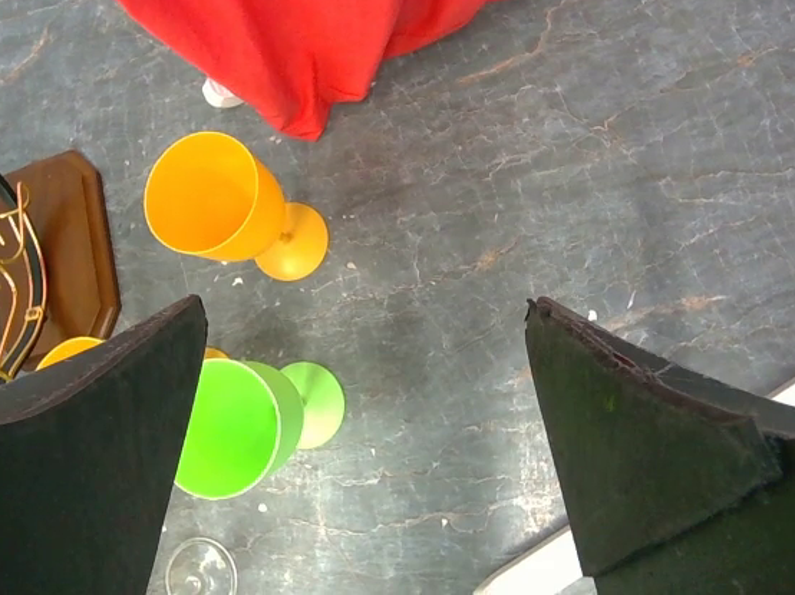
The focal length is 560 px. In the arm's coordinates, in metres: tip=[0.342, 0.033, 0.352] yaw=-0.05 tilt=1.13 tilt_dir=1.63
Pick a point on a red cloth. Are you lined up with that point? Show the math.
Red cloth: at (286, 0)
Going straight down, the gripper lands at: (457, 361)
Gap right in the picture ≈ -0.098 m
Gap up in the picture ≈ 0.245 m
Picture right, in the arm's axes = (cos(yaw), sin(yaw)) = (cos(-0.05), sin(-0.05)) = (0.999, -0.050)
Picture up, in the arm's axes = (-sin(yaw), cos(yaw)) = (0.050, 0.999)
Move = gap right × picture right + gap up × picture up = -0.098 × (0.999, -0.050) + 0.245 × (0.050, 0.999) = (-0.086, 0.250) m
New position = tip + move = (0.342, 0.033) + (-0.086, 0.250) = (0.256, 0.283) m
Length of the move = √((-0.086)² + 0.250²) = 0.264 m
Lined up (within 0.02 m)? 0.264 ≥ 0.02, so no
